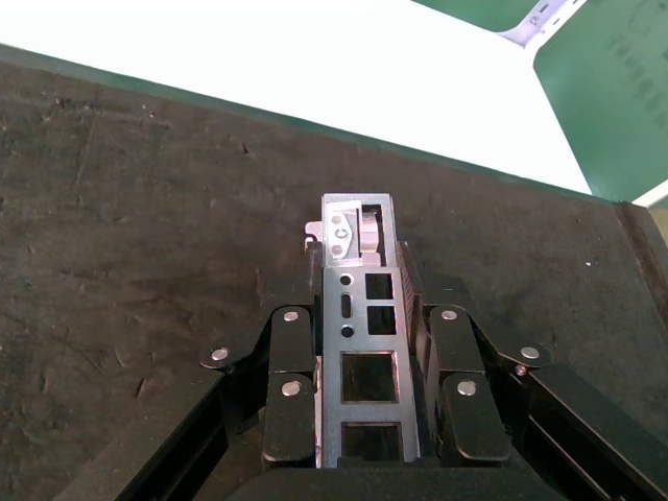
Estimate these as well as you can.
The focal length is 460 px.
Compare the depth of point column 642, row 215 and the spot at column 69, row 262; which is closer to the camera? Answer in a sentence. Between point column 642, row 215 and the spot at column 69, row 262, the one more in the foreground is the spot at column 69, row 262.
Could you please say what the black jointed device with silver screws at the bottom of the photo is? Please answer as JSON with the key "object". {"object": "robot gripper"}
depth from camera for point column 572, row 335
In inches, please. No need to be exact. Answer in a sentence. The camera depth at point column 572, row 335 is 9 inches.
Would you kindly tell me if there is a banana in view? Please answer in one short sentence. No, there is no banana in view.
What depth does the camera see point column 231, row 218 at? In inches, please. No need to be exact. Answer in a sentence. The distance from the camera to point column 231, row 218 is 7 inches.
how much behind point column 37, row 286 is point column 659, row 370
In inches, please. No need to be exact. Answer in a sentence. With point column 37, row 286 set to zero depth, point column 659, row 370 sits at 4 inches.
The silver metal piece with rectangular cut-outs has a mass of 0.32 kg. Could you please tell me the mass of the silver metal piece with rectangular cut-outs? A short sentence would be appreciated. The silver metal piece has a mass of 0.32 kg.
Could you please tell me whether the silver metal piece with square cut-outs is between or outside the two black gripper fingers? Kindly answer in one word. Between
